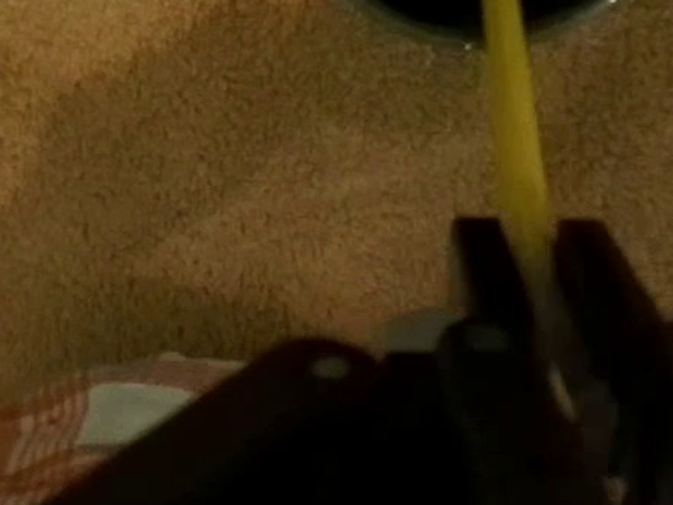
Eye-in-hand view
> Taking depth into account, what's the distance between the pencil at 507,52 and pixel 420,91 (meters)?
That's roughly 0.110 m.
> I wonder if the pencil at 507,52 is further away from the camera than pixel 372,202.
nope
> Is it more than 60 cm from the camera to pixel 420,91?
nope
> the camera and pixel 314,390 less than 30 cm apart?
yep
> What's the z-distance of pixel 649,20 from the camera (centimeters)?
About 29.1 cm from the camera.
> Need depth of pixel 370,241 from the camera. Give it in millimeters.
About 313 mm.
